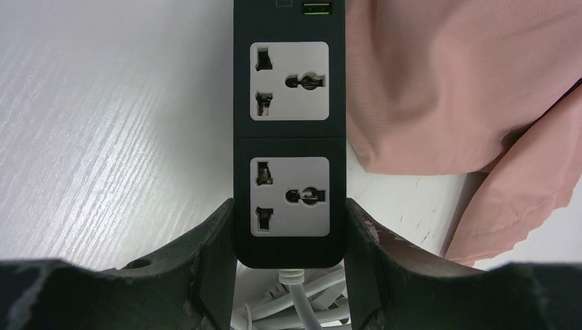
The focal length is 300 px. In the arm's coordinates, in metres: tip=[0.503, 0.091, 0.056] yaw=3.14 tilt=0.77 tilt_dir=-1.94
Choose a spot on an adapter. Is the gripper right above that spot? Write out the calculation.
Adapter: pixel (289, 34)
Going straight down, the gripper lands at: (291, 203)
Gap right in the image ≈ -0.005 m
Gap up in the image ≈ 0.076 m
Image right, in the arm's axes = (cos(yaw), sin(yaw)) = (cos(3.14), sin(3.14)) = (-1.000, 0.002)
Image up, in the arm's axes = (-sin(yaw), cos(yaw)) = (-0.002, -1.000)
Move = gap right × image right + gap up × image up = -0.005 × (-1.000, 0.002) + 0.076 × (-0.002, -1.000) = (0.005, -0.076) m
New position = tip + move = (0.503, 0.091) + (0.005, -0.076) = (0.508, 0.015) m
Distance to move = √(0.005² + (-0.076)²) = 0.076 m
Lined up (within 0.02 m)? 0.076 ≥ 0.02, so no
